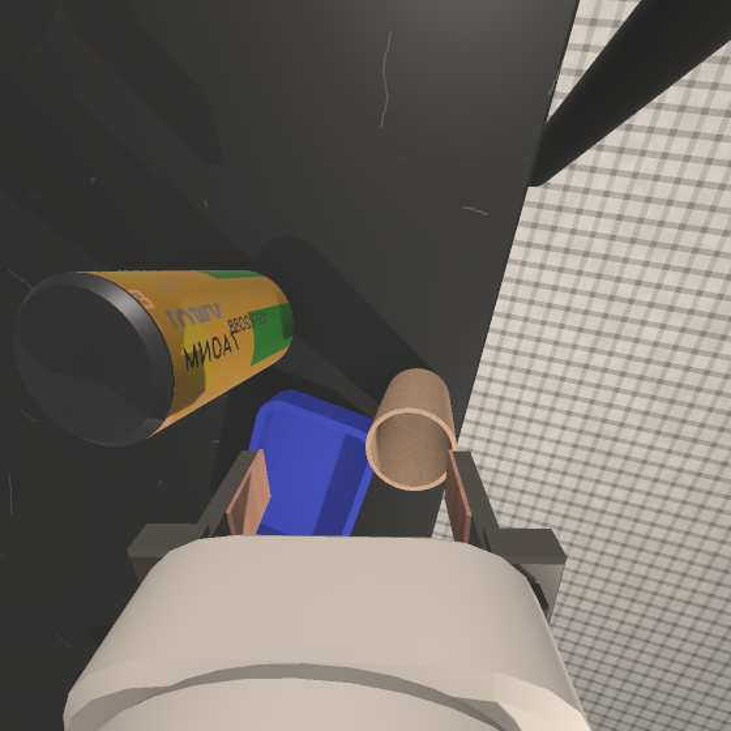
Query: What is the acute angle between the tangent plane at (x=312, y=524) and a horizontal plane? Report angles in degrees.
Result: 0
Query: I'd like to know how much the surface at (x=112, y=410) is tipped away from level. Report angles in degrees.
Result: 0
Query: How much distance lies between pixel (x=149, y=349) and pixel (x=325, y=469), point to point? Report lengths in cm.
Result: 16.4
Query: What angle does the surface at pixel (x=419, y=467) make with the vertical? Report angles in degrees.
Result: 1
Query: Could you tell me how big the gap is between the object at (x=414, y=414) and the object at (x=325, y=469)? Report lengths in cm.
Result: 1.3
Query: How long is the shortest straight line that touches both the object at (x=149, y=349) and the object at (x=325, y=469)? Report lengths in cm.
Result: 2.1
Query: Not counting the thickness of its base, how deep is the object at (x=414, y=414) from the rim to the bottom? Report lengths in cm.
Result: 6.5
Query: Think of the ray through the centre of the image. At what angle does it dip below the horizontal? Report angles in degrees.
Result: 71
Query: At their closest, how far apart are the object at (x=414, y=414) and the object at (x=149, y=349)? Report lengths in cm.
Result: 7.0
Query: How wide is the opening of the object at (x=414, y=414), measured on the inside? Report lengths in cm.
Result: 3.9
